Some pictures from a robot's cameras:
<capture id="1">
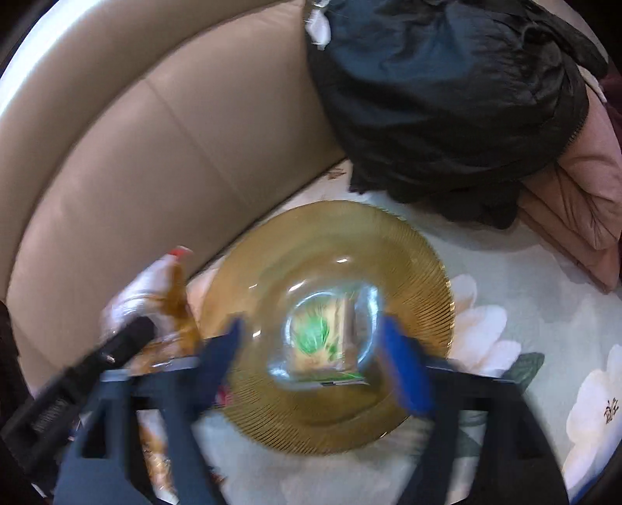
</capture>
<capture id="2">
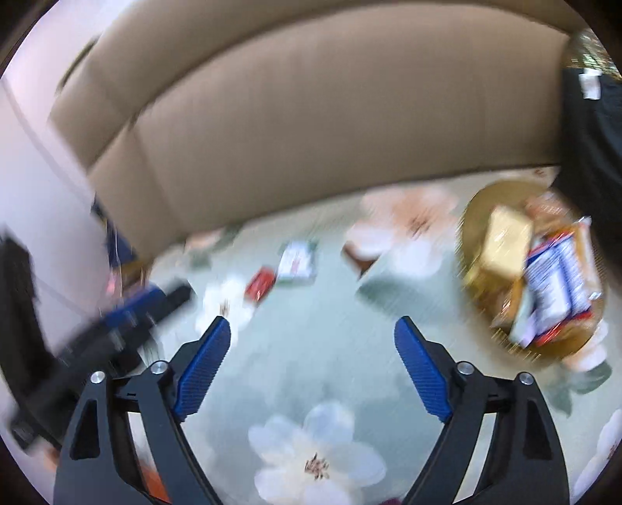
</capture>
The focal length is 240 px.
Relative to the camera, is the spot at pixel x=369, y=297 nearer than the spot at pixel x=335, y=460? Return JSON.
{"result": false}
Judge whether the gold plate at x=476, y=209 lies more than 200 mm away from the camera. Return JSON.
{"result": true}
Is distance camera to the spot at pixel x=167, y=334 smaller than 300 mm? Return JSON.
{"result": false}
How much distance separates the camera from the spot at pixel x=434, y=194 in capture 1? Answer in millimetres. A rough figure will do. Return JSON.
{"result_mm": 207}
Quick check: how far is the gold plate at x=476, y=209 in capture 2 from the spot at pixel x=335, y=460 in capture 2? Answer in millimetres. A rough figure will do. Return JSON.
{"result_mm": 391}
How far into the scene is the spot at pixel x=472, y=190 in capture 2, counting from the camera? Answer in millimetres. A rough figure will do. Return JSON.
{"result_mm": 367}
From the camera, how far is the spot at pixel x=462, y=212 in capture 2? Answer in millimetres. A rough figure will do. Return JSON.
{"result_mm": 355}
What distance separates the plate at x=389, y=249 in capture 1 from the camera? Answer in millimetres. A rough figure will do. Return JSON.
{"result_mm": 236}
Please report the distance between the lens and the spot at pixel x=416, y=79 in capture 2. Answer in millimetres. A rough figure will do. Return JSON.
{"result_mm": 272}
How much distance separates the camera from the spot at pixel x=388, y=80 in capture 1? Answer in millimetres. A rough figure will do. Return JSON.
{"result_mm": 147}
